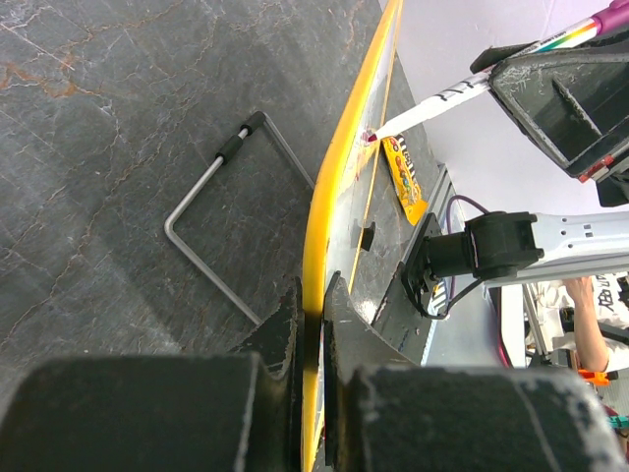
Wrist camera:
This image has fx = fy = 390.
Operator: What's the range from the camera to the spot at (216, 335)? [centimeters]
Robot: 24.8 centimeters
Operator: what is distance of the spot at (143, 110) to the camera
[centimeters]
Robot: 23.7 centimeters
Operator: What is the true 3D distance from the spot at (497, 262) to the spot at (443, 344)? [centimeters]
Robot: 16.9 centimeters
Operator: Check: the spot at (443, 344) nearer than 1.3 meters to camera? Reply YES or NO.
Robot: YES
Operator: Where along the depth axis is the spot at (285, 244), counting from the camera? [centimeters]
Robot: 32.4 centimeters
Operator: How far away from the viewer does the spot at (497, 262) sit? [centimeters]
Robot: 49.4 centimeters
